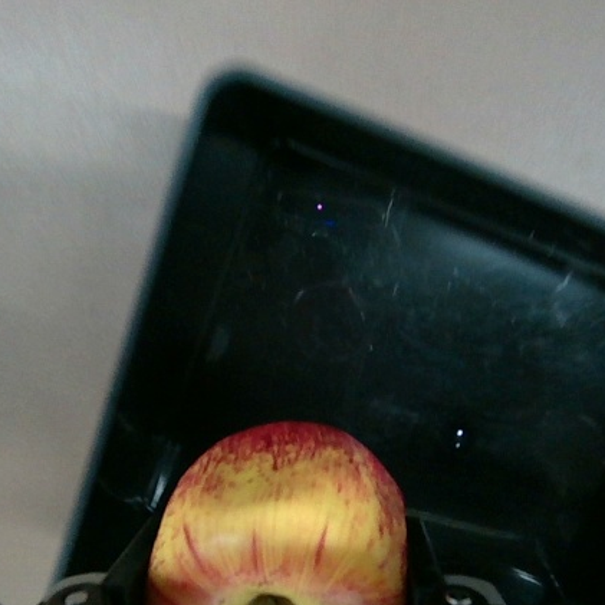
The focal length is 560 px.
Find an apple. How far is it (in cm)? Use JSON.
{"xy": [278, 566], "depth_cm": 12.0}
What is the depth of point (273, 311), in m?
0.294
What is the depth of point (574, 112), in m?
0.264
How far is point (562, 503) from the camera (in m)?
0.315
